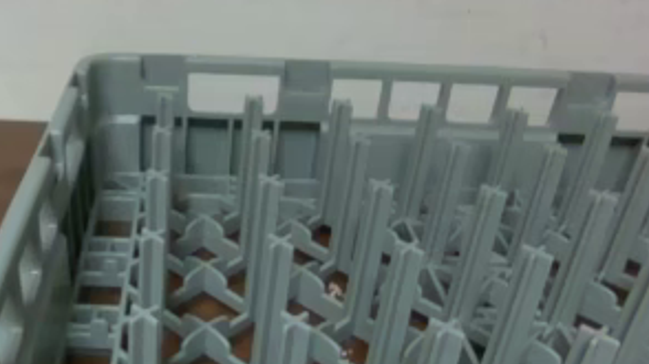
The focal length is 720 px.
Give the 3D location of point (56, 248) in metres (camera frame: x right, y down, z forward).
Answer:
(-0.126, 0.031, 0.321)

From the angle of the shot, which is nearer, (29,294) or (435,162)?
(29,294)

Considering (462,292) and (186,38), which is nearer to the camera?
(462,292)

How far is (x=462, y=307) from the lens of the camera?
386 millimetres

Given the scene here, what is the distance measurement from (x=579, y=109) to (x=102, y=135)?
309 millimetres

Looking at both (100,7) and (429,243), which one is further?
(100,7)

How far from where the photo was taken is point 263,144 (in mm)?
432

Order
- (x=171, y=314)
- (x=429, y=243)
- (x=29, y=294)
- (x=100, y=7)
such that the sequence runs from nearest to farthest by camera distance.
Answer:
(x=29, y=294), (x=171, y=314), (x=429, y=243), (x=100, y=7)

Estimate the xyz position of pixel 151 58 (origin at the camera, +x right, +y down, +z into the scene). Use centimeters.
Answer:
(-11.1, -7.9, 45.1)

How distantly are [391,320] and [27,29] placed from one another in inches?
15.59

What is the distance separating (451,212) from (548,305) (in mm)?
75

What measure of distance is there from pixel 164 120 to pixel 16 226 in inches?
8.38

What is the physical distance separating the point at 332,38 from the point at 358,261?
266mm

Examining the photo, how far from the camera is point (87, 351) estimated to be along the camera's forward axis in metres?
0.336

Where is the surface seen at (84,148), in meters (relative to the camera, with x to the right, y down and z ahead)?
(-0.145, -0.021, 0.421)

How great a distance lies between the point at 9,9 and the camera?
54.3 centimetres

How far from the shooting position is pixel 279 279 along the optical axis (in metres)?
0.306

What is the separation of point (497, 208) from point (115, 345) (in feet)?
0.641

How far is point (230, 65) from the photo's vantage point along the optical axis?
467 millimetres

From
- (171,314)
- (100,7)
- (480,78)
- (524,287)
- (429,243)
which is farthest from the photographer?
(100,7)

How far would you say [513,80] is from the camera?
0.493 m

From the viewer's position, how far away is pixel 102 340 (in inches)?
13.33

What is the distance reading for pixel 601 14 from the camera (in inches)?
24.12
